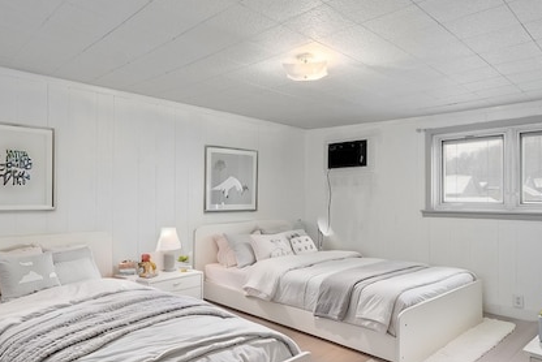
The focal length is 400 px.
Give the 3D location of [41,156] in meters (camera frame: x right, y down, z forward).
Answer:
(-2.05, -0.21, 3.48)

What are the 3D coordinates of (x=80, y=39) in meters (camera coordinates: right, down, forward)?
(-1.30, -0.96, 2.67)

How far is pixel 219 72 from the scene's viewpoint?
11.0 feet

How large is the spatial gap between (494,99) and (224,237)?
10.8 ft

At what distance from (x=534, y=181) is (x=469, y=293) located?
1.45m

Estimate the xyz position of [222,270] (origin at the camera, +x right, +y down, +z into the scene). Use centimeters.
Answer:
(-57, 104, 457)

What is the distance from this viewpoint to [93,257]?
367 cm

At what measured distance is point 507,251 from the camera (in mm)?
4356

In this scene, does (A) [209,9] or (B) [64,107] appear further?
(B) [64,107]

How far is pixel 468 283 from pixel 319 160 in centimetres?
277

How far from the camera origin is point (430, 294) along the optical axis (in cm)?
340

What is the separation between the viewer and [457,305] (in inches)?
146

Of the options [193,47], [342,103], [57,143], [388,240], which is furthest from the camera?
[388,240]

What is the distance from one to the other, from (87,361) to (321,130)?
16.1ft

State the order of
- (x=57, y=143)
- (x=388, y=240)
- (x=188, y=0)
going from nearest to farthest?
(x=188, y=0), (x=57, y=143), (x=388, y=240)

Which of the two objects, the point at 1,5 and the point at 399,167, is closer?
the point at 1,5

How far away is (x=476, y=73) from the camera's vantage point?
3.34 metres

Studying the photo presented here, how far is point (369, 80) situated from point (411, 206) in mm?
2171

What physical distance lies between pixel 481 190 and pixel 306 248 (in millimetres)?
2157

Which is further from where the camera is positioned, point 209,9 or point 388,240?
point 388,240

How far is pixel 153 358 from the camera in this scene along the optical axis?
68.2 inches

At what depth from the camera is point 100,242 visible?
151 inches

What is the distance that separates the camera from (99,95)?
390cm
